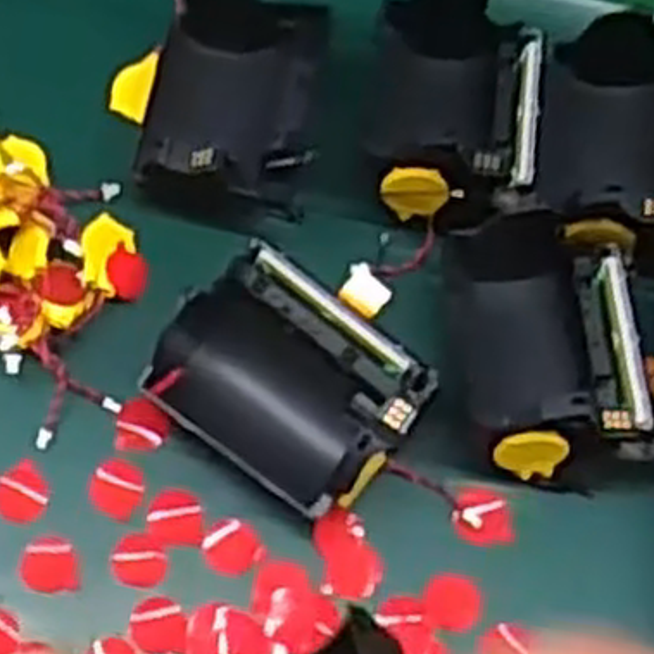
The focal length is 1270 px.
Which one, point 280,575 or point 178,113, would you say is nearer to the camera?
point 280,575

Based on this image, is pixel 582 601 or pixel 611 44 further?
pixel 611 44

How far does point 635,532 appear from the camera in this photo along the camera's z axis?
0.38m

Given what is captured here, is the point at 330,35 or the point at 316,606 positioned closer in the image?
the point at 316,606

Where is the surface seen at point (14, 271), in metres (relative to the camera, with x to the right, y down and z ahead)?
(-0.096, -0.017, 0.380)

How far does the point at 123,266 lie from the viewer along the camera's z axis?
1.267 ft

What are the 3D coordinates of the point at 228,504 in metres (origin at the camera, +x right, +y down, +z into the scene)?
(-0.029, 0.052, 0.369)

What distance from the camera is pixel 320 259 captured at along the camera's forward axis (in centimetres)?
39.7

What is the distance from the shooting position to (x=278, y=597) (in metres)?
0.36

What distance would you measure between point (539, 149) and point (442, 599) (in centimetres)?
13.7

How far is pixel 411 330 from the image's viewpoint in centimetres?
39.4

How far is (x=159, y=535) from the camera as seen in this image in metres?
0.36

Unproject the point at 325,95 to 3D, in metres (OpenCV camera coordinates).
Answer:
(-0.001, -0.073, 0.401)

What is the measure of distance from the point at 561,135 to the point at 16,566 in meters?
0.21

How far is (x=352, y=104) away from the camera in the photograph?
15.82 inches

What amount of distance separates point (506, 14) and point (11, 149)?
0.532 ft

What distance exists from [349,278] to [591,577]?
0.11m

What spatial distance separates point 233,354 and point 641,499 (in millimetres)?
125

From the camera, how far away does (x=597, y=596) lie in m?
0.38

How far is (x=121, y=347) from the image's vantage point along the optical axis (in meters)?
0.38

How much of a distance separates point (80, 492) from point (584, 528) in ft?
0.48
